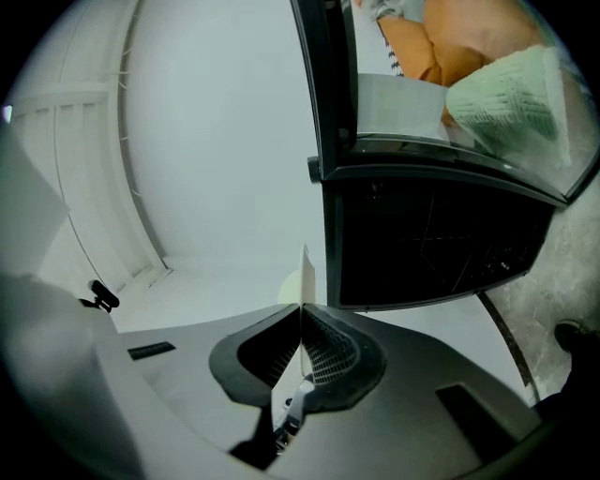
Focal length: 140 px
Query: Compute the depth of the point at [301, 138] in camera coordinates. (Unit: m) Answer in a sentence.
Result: The point at [301, 138] appears at a camera distance of 0.581 m.
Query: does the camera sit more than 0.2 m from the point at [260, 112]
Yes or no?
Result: yes
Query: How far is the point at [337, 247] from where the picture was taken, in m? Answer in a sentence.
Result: Seen from the camera, the point at [337, 247] lies at a depth of 0.269 m.
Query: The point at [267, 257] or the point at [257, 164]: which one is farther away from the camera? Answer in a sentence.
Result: Measured from the camera, the farther of the point at [267, 257] and the point at [257, 164] is the point at [267, 257].
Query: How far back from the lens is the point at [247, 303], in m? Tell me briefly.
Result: The scene depth at the point at [247, 303] is 0.801 m.
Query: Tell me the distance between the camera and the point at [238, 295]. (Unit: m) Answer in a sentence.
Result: The point at [238, 295] appears at a camera distance of 0.859 m.
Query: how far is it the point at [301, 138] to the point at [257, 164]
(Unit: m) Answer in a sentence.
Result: The point at [301, 138] and the point at [257, 164] are 0.260 m apart.
